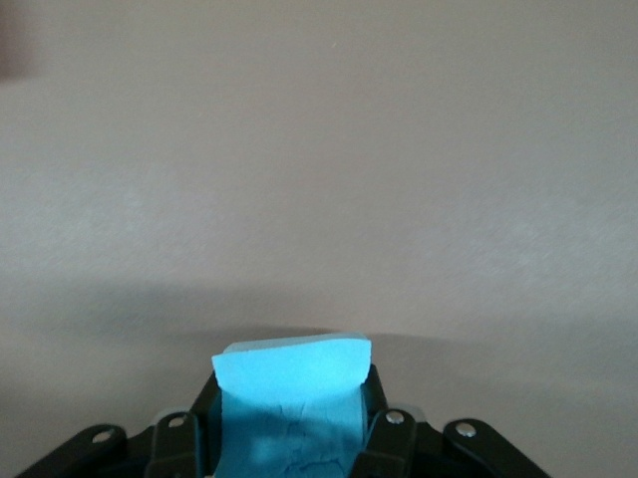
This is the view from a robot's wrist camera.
The surface at x=60, y=111 sits 25.0 cm from the camera.
The depth of the light blue block near x=290, y=372 is 13.2 cm.
The surface at x=567, y=392 lies at roughly 20.8 cm from the camera.
The distance from the camera to the surface at x=490, y=452 comes out to 9.6 cm.
A straight line from the surface at x=398, y=191 to the light blue block near x=290, y=372 would be 13.2 cm long.
The estimated depth of the surface at x=284, y=253 from the camera is 22.7 cm.
The surface at x=50, y=412 lies at roughly 23.1 cm from the camera.
From the lens, the surface at x=398, y=191 is about 22.6 cm away.
